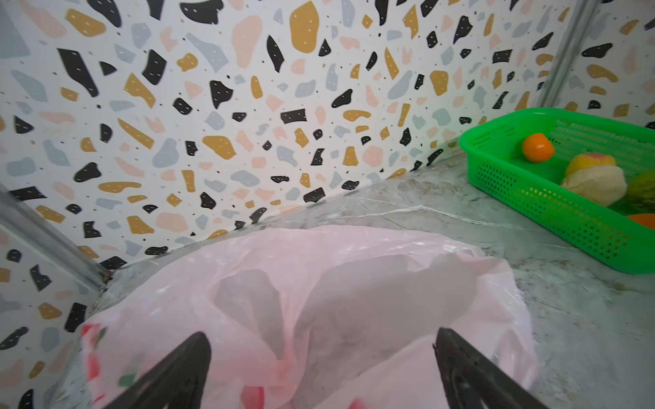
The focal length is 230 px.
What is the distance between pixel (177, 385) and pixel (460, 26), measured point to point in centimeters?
65.4
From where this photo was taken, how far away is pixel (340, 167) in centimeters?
57.4
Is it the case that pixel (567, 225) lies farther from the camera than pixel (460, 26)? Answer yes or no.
No.
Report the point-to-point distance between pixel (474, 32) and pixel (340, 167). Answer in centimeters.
38.1
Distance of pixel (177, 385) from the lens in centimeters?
7.5
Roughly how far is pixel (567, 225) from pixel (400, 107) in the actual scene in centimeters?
36.6
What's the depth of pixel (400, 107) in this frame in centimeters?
53.0
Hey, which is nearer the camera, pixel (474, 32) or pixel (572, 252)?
pixel (572, 252)
